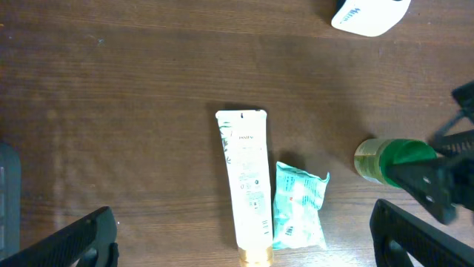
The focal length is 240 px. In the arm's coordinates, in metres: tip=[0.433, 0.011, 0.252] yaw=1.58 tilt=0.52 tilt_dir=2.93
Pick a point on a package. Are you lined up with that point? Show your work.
Package: pixel (300, 185)
Going straight down, the gripper lands at: (214, 165)
Error right in the image ≈ 0.116 m
Error up in the image ≈ -0.024 m
Image right, in the arm's axes = (cos(yaw), sin(yaw)) = (cos(1.58), sin(1.58)) = (-0.009, 1.000)
Image up, in the arm's axes = (-sin(yaw), cos(yaw)) = (-1.000, -0.009)
Move = error right × image right + error up × image up = 0.116 × (-0.009, 1.000) + (-0.024) × (-1.000, -0.009) = (0.023, 0.116) m
Goal = tip + move = (0.433, 0.011) + (0.023, 0.116) = (0.456, 0.127) m
Distance to move = √(0.023² + 0.116²) = 0.118 m
Lined up (within 0.02 m)? 0.118 ≥ 0.02, so no
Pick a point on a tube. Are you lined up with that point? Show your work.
Tube: pixel (242, 123)
Going straight down, the gripper lands at: (214, 165)
Error right in the image ≈ 0.037 m
Error up in the image ≈ 0.061 m
Image right, in the arm's axes = (cos(yaw), sin(yaw)) = (cos(1.58), sin(1.58)) = (-0.009, 1.000)
Image up, in the arm's axes = (-sin(yaw), cos(yaw)) = (-1.000, -0.009)
Move = error right × image right + error up × image up = 0.037 × (-0.009, 1.000) + 0.061 × (-1.000, -0.009) = (-0.061, 0.036) m
Goal = tip + move = (0.433, 0.011) + (-0.061, 0.036) = (0.372, 0.047) m
Distance to move = √((-0.061)² + 0.036²) = 0.071 m
Lined up (within 0.02 m)? 0.071 ≥ 0.02, so no
